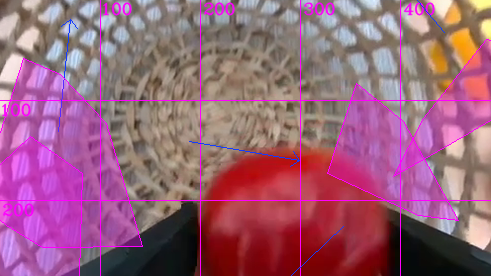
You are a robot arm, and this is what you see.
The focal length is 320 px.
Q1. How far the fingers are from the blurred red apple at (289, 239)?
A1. Estimated at 0.028 metres.

